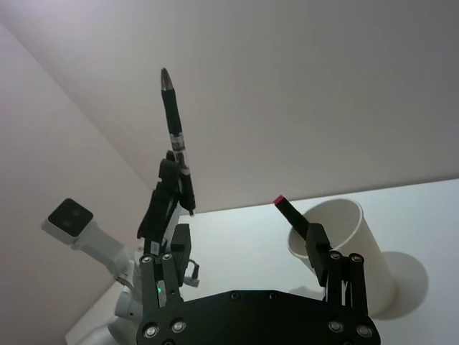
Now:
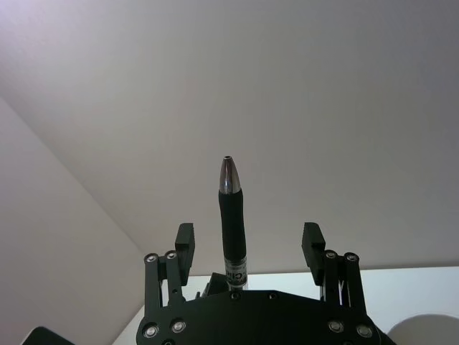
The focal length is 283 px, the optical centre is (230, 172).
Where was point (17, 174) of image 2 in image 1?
[46, 120]
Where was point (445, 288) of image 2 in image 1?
[376, 203]
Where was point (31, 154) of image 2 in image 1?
[57, 103]
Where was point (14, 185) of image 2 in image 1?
[44, 129]
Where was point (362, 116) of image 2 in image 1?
[311, 59]
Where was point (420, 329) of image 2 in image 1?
[326, 211]
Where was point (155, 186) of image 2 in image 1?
[160, 129]
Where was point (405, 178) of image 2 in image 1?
[347, 112]
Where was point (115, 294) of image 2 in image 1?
[131, 225]
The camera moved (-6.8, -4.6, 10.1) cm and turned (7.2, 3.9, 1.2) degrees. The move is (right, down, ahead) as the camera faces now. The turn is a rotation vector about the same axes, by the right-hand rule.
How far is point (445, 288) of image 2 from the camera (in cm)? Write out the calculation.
Match in image 1: (376, 203)
Lens distortion: small
Corrected for the turn = (376, 203) rotated by (-7.2, -3.9, -1.2) degrees = (356, 235)
Parallax in x = 356 − 445 = -89 px
Pixels from centre = 356 − 230 = 126 px
Depth = (focal length × move right − pixels from centre × move ahead) ÷ parallax = (283 × (-6.8) − 126 × 10.1) ÷ (-89) = (-1924.4 − 1272.6) ÷ (-89) = -3197 ÷ (-89) = 35.9 cm
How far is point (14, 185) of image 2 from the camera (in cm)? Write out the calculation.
Match in image 1: (44, 129)
Lens distortion: small
Corrected for the turn = (44, 129) rotated by (-7.2, -3.9, -1.2) degrees = (17, 168)
Parallax in y = 168 − 185 = -17 px
Pixels from centre = 168 − 172 = -4 px
Depth = (focal length × move down − pixels from centre × move ahead) ÷ parallax = (283 × (-4.6) − (-4) × 10.1) ÷ (-17) = (-1301.8 − (-40.4)) ÷ (-17) = -1261.4 ÷ (-17) = 74.2 cm
